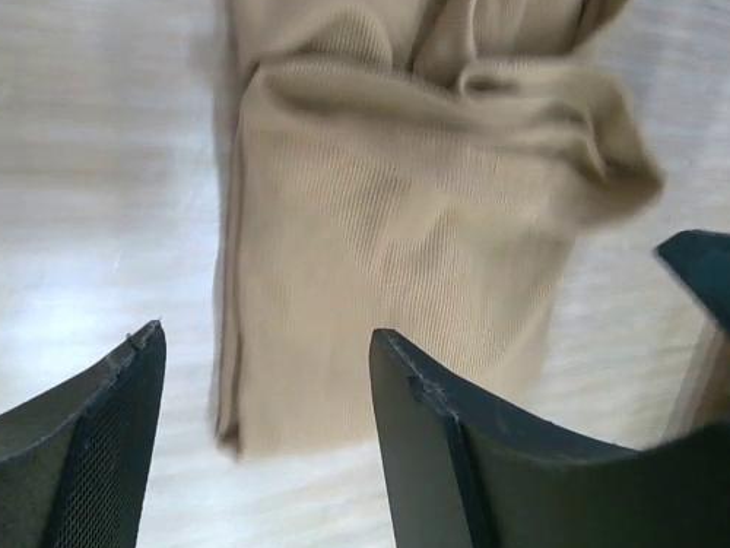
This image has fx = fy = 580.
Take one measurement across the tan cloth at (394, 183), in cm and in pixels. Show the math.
Actual size ≈ 16.7 cm
Opposite edges: (231, 183), (660, 183)
Size in pixels = 660 − 231 = 429 px
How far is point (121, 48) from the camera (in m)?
0.18
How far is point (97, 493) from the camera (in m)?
0.09
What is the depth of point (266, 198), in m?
0.20
